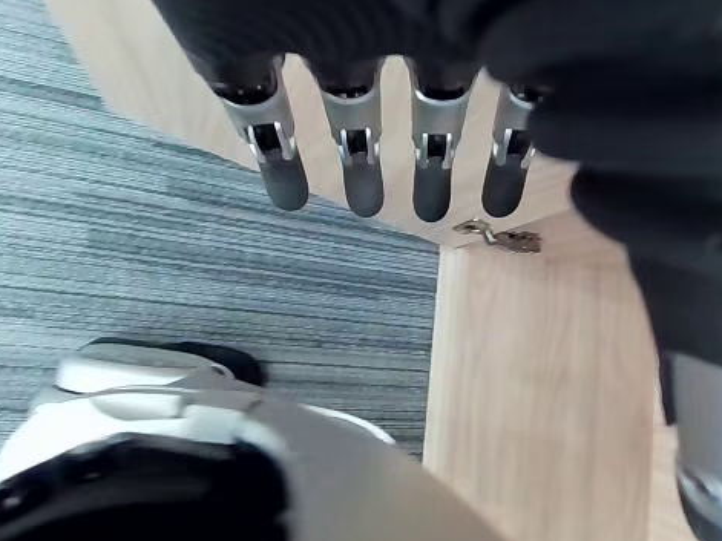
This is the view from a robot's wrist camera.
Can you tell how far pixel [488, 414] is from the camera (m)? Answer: approximately 0.609 m
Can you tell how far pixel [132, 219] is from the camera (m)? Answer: approximately 0.602 m
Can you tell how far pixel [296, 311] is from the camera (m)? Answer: approximately 0.634 m
